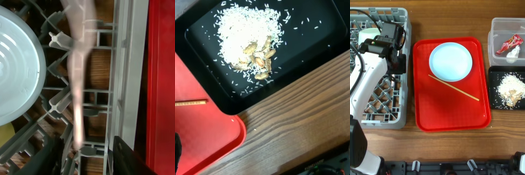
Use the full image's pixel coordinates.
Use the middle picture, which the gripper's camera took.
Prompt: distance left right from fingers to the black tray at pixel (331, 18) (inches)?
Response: right 4.3

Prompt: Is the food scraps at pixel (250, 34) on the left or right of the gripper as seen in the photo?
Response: left

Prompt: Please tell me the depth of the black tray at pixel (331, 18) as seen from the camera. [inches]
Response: 11.4

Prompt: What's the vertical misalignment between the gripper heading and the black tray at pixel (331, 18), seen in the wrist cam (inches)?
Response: up 1.6

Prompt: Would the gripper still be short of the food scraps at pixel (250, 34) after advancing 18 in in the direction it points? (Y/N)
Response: N

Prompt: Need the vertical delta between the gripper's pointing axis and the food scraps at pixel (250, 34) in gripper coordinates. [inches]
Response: up 0.5

